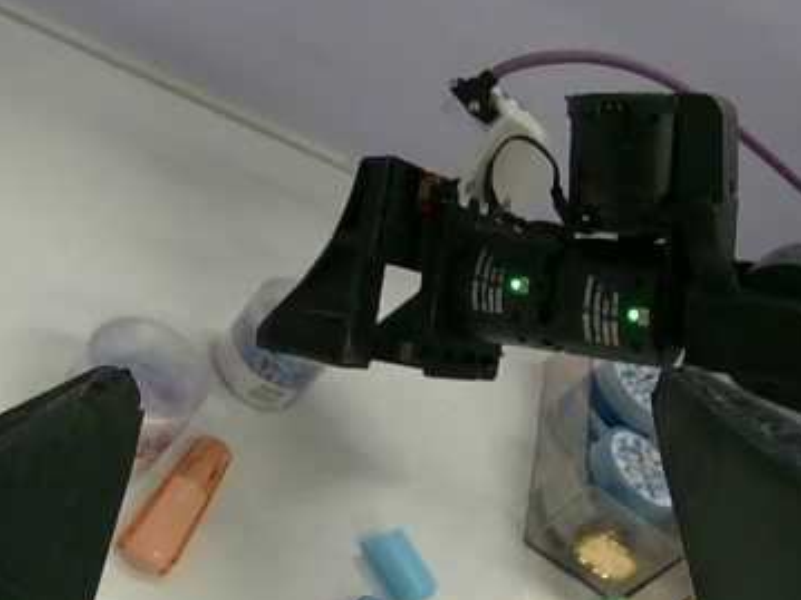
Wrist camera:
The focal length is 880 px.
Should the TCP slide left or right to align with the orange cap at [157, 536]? left
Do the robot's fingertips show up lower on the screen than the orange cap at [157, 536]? no
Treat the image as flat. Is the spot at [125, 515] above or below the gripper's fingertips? below
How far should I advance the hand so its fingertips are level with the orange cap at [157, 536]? approximately 3in
